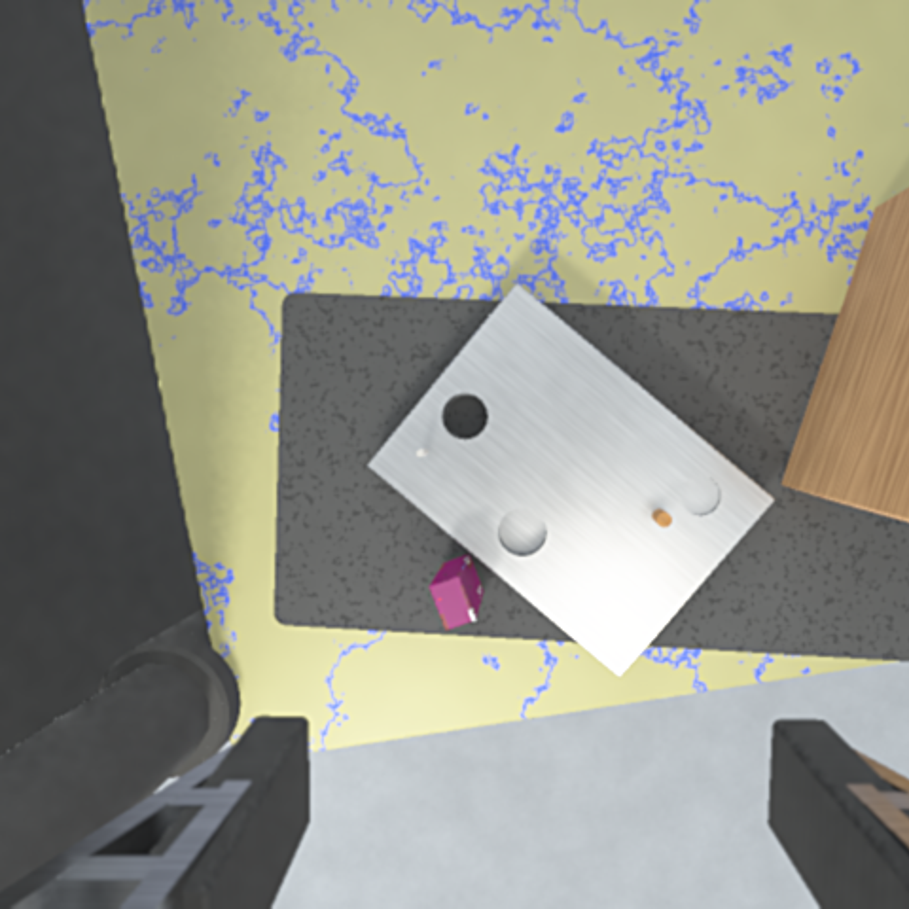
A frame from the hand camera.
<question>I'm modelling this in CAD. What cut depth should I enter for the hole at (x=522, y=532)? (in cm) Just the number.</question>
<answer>1.3</answer>
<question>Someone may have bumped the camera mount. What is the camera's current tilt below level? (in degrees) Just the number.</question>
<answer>83</answer>
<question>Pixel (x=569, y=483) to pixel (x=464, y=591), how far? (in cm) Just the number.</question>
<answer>9.1</answer>
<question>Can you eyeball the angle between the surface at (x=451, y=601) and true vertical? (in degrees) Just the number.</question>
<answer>90</answer>
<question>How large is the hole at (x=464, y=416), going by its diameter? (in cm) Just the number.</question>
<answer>2.9</answer>
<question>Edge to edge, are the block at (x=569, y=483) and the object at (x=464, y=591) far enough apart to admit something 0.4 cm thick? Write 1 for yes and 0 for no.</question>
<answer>1</answer>
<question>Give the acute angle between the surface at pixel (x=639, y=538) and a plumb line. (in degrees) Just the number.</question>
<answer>90</answer>
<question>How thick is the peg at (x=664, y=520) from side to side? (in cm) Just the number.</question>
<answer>0.9</answer>
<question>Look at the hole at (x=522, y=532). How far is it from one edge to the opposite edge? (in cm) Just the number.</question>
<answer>3.0</answer>
